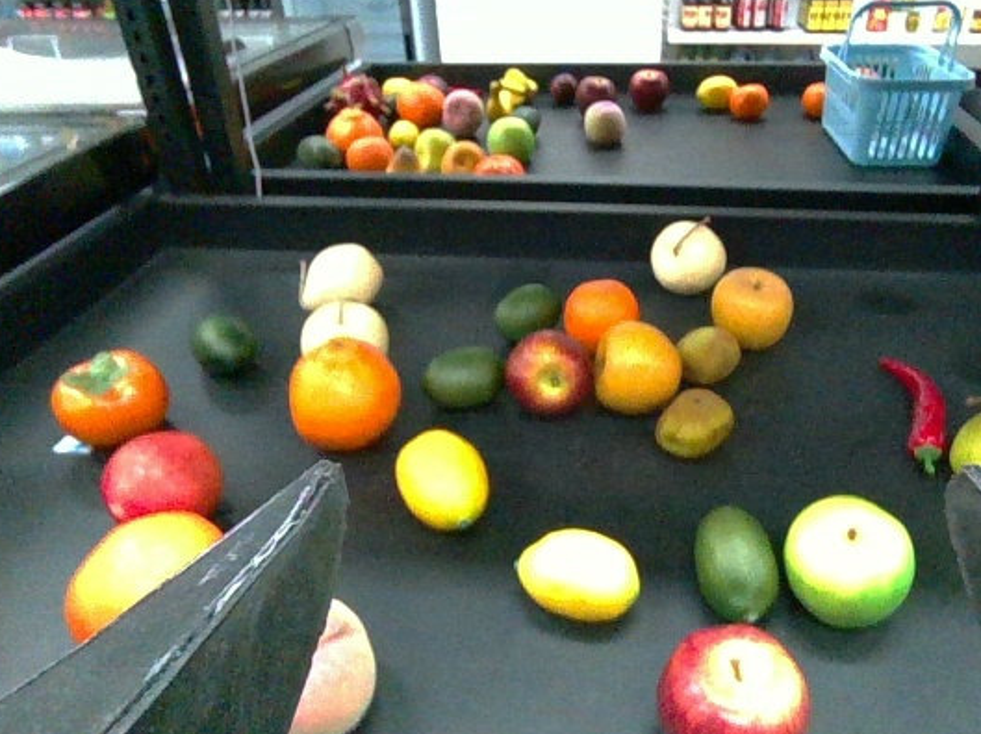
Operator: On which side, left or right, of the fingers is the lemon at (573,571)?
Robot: Hmm, left.
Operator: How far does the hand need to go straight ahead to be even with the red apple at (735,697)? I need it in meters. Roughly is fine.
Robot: Approx. 0.17 m.
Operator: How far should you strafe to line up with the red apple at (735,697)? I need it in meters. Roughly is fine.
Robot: Best guess: 0.08 m to the right.
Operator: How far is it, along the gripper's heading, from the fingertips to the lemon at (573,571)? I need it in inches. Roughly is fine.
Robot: The lemon at (573,571) is 11 in ahead.
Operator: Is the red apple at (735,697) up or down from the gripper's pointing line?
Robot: It's down.
